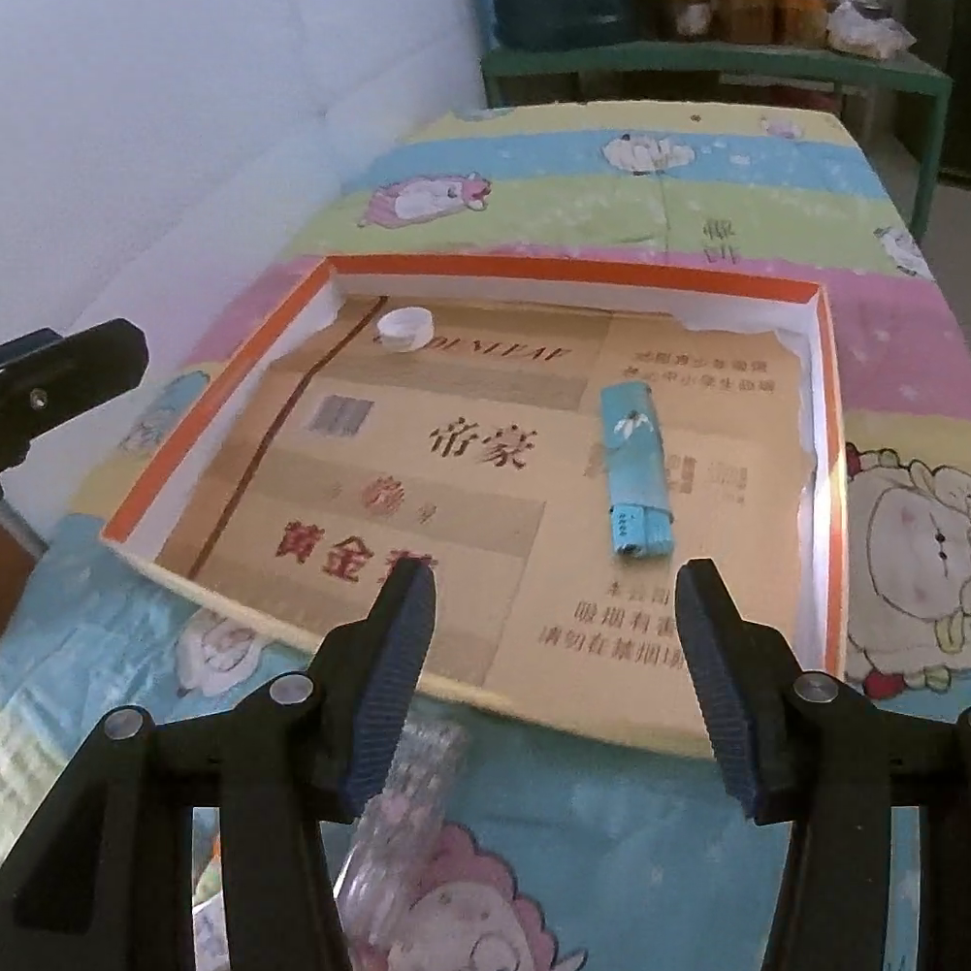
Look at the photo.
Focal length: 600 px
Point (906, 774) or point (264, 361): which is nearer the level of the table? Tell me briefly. Point (264, 361) is lower.
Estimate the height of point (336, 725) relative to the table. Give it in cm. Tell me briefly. Its height is 12.3 cm.
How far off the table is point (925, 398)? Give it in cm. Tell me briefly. Its height is 0.0 cm.
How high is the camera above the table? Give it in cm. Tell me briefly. The camera is at 19.9 cm.
